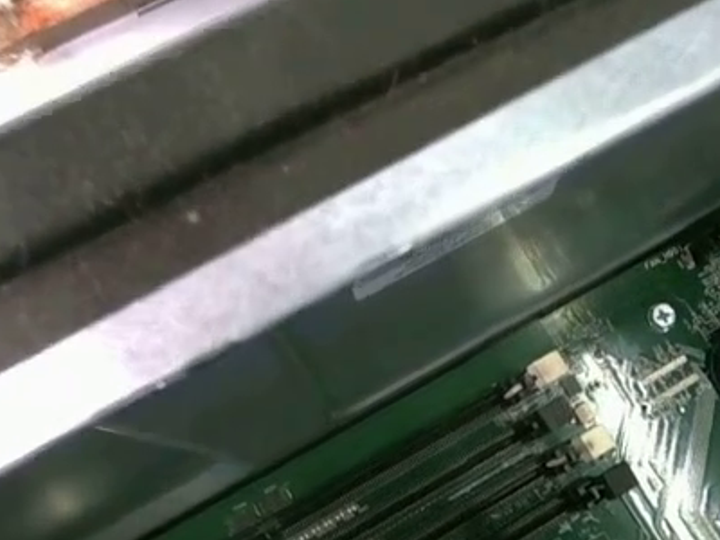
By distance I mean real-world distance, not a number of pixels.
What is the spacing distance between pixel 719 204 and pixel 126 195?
0.611ft

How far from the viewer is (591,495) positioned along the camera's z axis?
0.17 m

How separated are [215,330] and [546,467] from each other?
154 mm

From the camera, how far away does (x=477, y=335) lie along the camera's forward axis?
18.2 centimetres

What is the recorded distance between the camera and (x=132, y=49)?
0.25 metres

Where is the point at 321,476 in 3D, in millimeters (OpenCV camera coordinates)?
(-10, 53, 182)

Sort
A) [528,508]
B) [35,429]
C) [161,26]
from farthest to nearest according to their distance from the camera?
[161,26] > [528,508] > [35,429]

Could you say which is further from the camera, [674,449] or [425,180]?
[674,449]

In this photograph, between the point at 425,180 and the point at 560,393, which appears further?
the point at 560,393

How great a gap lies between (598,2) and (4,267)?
0.133ft

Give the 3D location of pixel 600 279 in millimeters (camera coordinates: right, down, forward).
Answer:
(67, 3, 194)

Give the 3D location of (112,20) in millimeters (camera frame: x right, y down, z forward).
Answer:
(-84, -85, 250)

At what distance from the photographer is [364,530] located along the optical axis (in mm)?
176

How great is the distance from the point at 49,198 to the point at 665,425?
0.18 m

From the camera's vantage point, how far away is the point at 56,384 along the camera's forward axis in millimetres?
41

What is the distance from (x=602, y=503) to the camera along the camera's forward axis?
177 mm

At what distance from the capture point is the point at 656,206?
15.2 centimetres

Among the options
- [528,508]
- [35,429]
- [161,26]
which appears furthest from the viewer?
[161,26]

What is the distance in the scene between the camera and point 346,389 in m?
0.15

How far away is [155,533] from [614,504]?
0.384ft

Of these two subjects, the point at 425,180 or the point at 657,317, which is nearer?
the point at 425,180

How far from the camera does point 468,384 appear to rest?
0.613 feet

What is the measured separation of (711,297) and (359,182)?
7.05 inches
